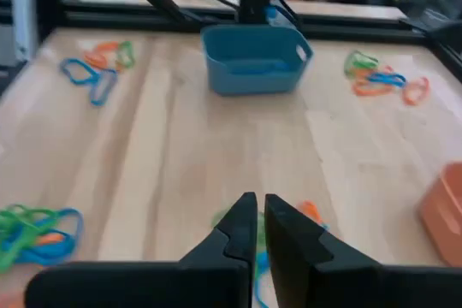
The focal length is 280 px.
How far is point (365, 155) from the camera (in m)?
0.353
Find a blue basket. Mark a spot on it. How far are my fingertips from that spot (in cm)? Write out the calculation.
Where the fingertips would meet: at (262, 202), depth ~ 10.9 cm
Blue basket: at (257, 55), depth ~ 45.9 cm
Ahead = object depth - fingertip depth = 45.9 - 10.9 = 35.0 cm
Right of the fingertips ~ 2.7 cm
Down from the fingertips ~ -18.4 cm
Straight-line distance = sqrt(ahead**2 + right**2 + down**2) = sqrt(35.0**2 + 2.7**2 + (-18.4)**2) = 39.6 cm
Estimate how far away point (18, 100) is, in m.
0.369
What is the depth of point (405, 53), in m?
0.534
